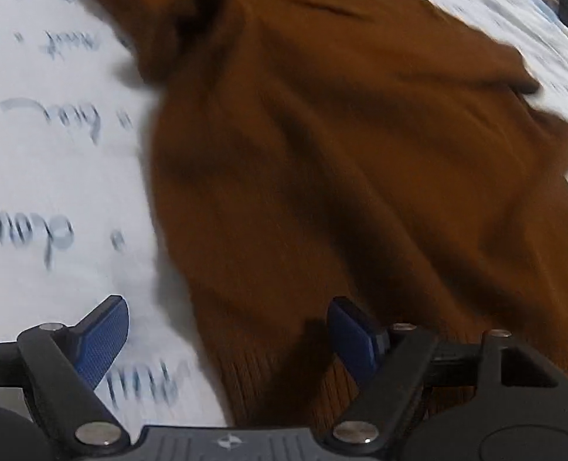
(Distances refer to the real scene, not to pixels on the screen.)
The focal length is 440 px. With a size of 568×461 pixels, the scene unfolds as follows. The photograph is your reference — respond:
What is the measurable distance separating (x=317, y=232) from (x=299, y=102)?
75 mm

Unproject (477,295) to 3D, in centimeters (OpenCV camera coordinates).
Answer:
(8.7, 3.0, 18.3)

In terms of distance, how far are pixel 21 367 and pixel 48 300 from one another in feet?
0.20

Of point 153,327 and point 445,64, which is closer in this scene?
point 153,327

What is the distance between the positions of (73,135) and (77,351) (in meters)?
0.12

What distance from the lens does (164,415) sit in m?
0.13

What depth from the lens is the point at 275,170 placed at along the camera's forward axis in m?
0.19

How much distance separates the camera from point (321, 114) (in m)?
0.22

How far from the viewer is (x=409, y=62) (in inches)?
12.81

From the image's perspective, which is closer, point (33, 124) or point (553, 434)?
point (553, 434)

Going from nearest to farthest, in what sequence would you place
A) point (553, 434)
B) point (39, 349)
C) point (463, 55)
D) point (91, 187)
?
point (553, 434) → point (39, 349) → point (91, 187) → point (463, 55)

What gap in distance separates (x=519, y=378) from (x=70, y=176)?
17.6 centimetres

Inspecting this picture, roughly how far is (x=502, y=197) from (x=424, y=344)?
0.610ft

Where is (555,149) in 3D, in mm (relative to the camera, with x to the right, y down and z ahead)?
(235, -63, 318)

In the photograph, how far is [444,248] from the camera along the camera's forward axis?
7.71 inches

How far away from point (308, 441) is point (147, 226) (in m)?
0.13

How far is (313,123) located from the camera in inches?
8.05

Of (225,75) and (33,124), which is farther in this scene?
(225,75)

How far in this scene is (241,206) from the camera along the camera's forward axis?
7.05 inches

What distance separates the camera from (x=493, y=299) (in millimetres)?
181

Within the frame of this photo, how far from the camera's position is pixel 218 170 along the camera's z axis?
0.19m

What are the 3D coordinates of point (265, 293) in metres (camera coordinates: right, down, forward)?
(-0.007, 0.023, 0.158)

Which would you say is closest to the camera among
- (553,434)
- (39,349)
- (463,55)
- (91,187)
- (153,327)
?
(553,434)
